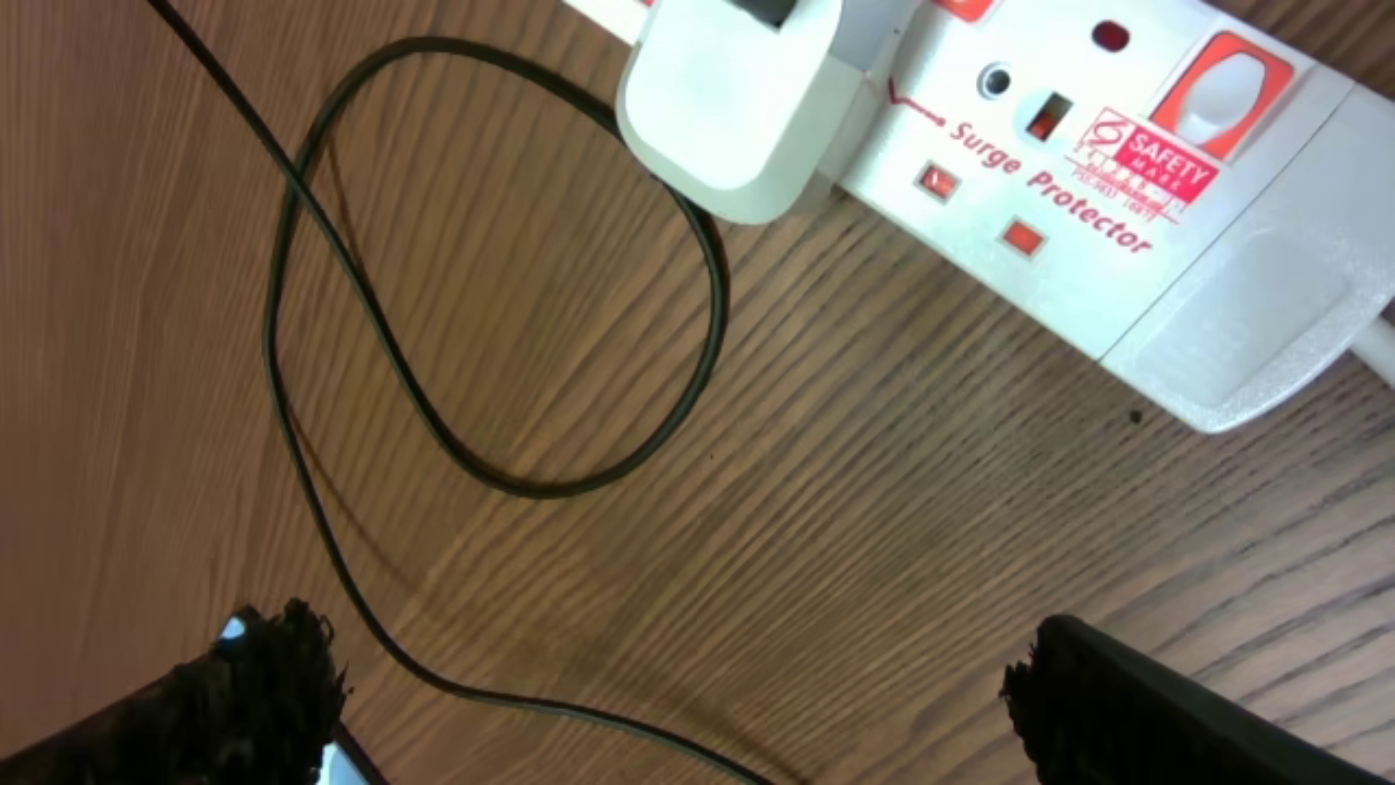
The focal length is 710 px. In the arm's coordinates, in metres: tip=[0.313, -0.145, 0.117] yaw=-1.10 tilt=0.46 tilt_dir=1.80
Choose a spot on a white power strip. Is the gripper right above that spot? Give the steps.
White power strip: pixel (1130, 160)
Going straight down, the gripper lands at: (884, 387)
Error right in the image ≈ 0.048 m
Error up in the image ≈ 0.063 m
Image right, in the arm's axes = (cos(yaw), sin(yaw)) = (cos(-1.10), sin(-1.10)) = (0.454, -0.891)
Image up, in the arm's axes = (-sin(yaw), cos(yaw)) = (0.891, 0.454)
Move = error right * image right + error up * image up = 0.048 * (0.454, -0.891) + 0.063 * (0.891, 0.454) = (0.078, -0.014) m
New position = tip + move = (0.313, -0.145) + (0.078, -0.014) = (0.391, -0.159) m
Length of the move = sqrt(0.078^2 + (-0.014)^2) = 0.079 m
Lined up (within 0.02 m)? 0.079 >= 0.02, so no
